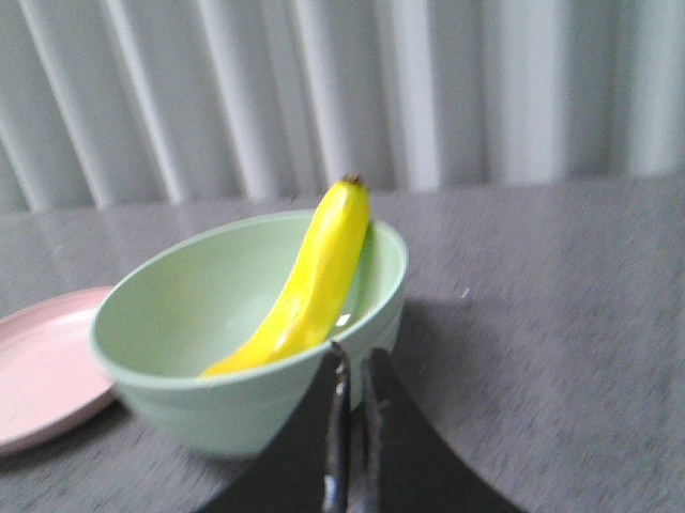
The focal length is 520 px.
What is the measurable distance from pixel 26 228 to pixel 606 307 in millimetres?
829

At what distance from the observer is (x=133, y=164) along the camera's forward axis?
0.81 m

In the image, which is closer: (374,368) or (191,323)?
(374,368)

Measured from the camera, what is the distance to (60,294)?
59.6 centimetres

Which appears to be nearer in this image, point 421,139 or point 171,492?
point 171,492

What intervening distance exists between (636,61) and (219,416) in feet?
1.83

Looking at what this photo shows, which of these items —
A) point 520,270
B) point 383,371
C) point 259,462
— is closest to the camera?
point 259,462

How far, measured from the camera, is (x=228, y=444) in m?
0.27

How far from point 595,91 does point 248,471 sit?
2.074ft

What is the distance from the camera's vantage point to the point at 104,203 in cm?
85.3

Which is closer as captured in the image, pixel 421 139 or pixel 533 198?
pixel 533 198

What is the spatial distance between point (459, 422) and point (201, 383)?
0.16 meters

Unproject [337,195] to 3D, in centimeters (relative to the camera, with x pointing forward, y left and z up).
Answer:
(36.4, 0.6, 3.5)

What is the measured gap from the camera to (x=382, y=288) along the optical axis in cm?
35.9

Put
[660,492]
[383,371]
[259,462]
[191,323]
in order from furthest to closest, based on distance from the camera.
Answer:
1. [191,323]
2. [660,492]
3. [383,371]
4. [259,462]

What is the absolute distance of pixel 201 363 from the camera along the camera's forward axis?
1.264 ft

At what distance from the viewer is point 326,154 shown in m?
0.71

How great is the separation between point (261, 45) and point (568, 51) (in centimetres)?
36.7

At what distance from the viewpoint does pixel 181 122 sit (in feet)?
2.47

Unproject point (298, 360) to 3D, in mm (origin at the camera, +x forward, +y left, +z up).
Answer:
(254, 24, -56)

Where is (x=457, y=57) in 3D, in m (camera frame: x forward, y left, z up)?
(0.611, -0.129, 0.218)

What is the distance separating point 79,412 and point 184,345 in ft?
0.26

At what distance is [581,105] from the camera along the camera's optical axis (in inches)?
23.56
